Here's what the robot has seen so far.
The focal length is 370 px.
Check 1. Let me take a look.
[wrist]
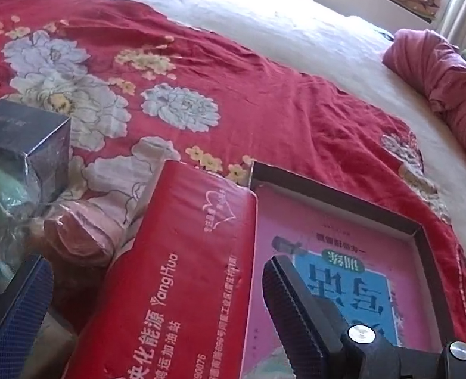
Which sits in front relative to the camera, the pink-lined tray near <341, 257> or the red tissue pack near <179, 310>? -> Looks like the red tissue pack.
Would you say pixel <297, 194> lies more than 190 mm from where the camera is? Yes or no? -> Yes
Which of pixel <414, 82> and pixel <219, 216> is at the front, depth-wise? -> Looks like pixel <219, 216>.
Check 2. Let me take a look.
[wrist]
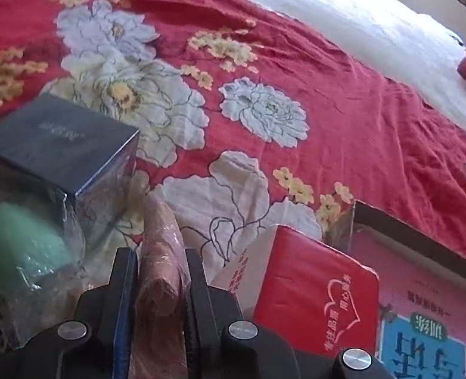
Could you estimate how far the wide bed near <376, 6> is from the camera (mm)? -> The depth is 1091 mm.
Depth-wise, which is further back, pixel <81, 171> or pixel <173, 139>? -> I think pixel <173, 139>.
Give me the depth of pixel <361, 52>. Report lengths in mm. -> Depth: 660 mm.
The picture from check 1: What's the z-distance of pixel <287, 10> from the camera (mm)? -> The depth is 1222 mm.
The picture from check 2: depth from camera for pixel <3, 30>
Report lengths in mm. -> That's 318 mm.
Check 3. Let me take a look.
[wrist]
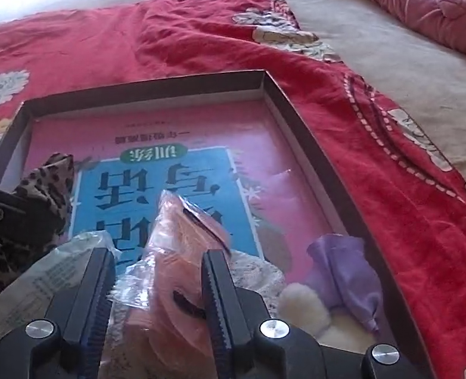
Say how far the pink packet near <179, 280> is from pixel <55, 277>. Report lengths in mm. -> approx 55 mm
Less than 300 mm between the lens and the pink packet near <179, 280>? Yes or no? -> Yes
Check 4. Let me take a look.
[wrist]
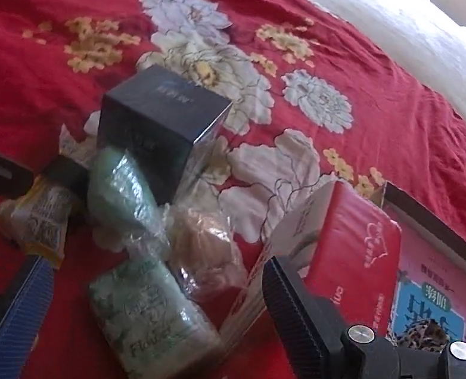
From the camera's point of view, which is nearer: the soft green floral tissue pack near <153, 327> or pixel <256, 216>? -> The soft green floral tissue pack near <153, 327> is closest.
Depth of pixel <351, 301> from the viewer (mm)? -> It's roughly 183 mm from the lens.
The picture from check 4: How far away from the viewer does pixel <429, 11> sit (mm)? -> Around 1236 mm.
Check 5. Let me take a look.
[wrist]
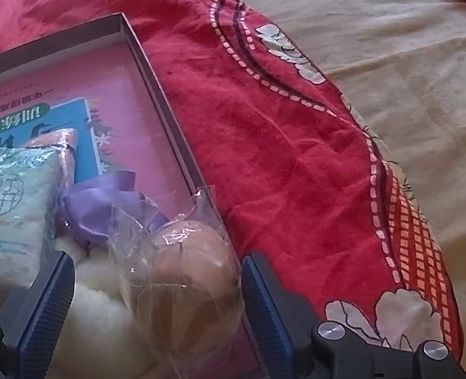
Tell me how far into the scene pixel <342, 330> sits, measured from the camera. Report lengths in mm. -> I'd estimate 82 mm.
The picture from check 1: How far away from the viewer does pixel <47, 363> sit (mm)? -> Pixel <47, 363> sits about 157 mm away.
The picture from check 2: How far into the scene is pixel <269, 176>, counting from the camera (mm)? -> About 309 mm from the camera.
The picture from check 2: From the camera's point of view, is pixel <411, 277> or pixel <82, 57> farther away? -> Pixel <82, 57>, by depth.
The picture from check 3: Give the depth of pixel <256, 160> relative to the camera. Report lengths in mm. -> It's roughly 273 mm from the lens.
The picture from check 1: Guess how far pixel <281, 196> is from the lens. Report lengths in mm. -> About 375 mm.
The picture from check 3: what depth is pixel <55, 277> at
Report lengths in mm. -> Close to 134 mm.
